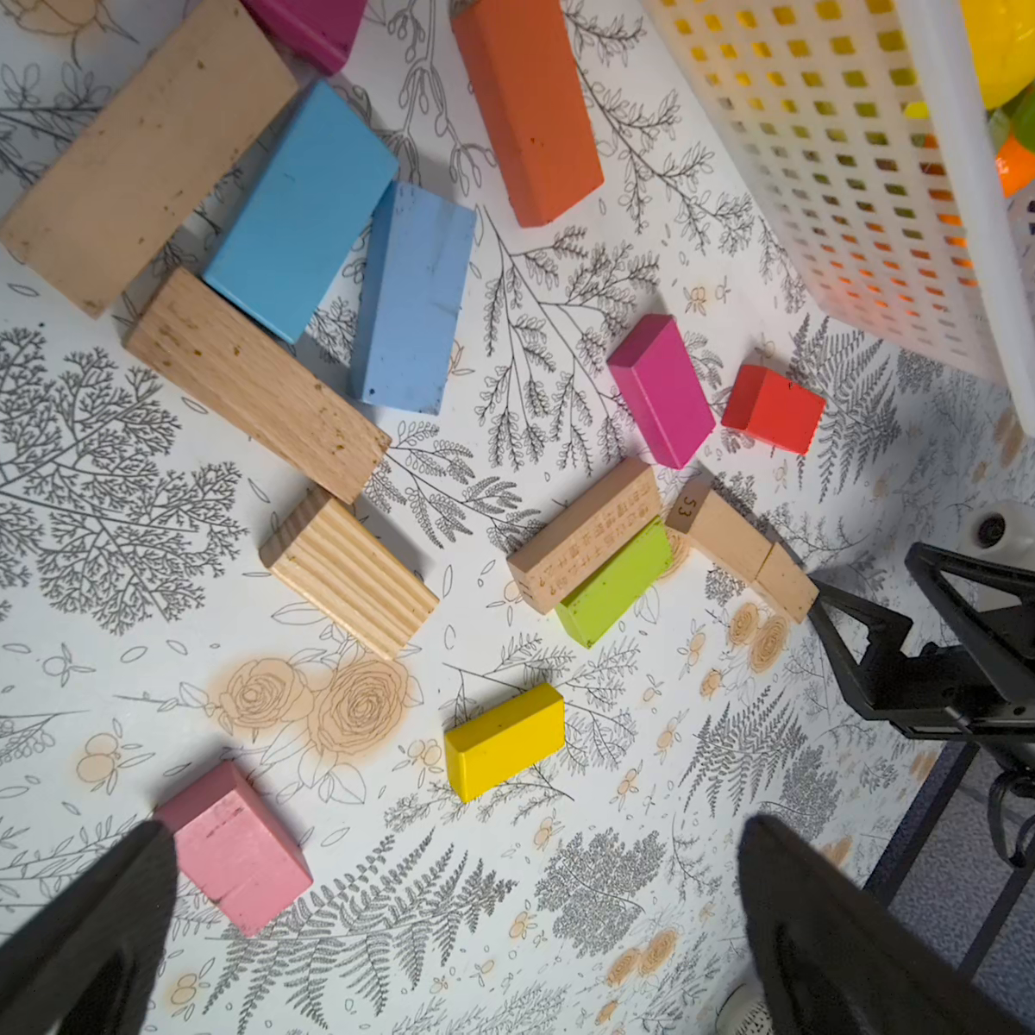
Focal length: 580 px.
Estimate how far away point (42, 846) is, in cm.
18.2
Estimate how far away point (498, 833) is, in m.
0.30
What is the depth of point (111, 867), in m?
0.08
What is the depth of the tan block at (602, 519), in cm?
25.4
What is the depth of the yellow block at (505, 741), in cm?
26.6
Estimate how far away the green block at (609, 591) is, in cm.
26.5
